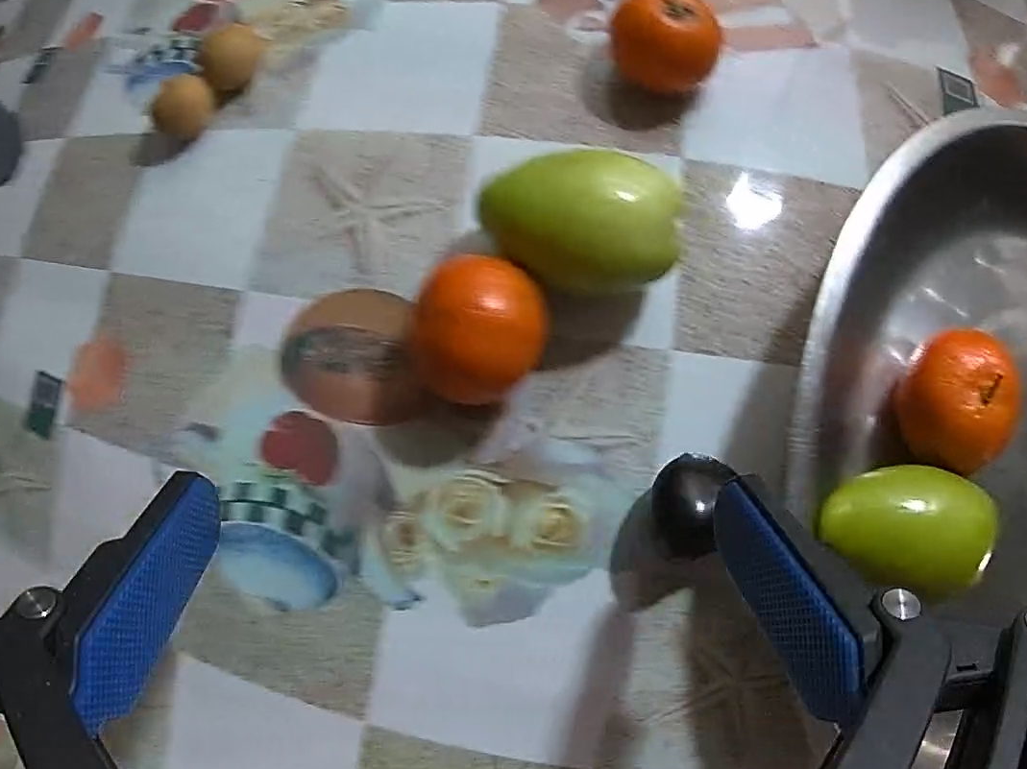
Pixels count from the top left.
object width the green fruit @ (590, 219): 50 mm
